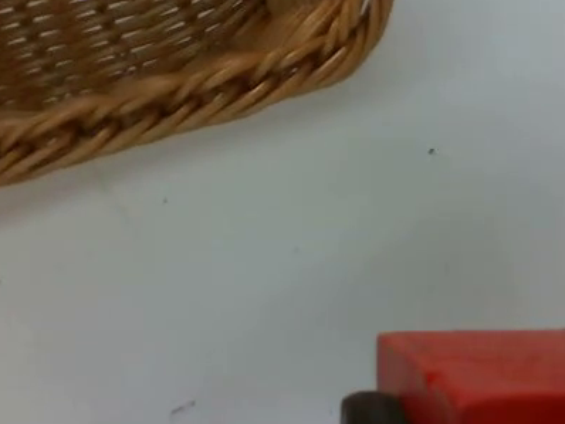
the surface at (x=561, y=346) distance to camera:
11 centimeters
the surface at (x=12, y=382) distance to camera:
38 centimeters
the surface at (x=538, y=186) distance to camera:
44 centimeters
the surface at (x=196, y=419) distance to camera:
39 centimeters
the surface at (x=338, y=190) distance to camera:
43 centimeters
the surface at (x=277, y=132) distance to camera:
43 centimeters
